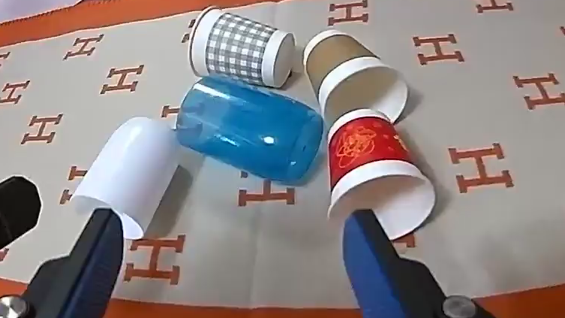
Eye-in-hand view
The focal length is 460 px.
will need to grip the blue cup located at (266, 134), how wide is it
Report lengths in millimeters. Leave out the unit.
64
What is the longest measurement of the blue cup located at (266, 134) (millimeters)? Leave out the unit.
114
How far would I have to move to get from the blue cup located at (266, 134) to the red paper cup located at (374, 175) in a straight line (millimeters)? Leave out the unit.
96
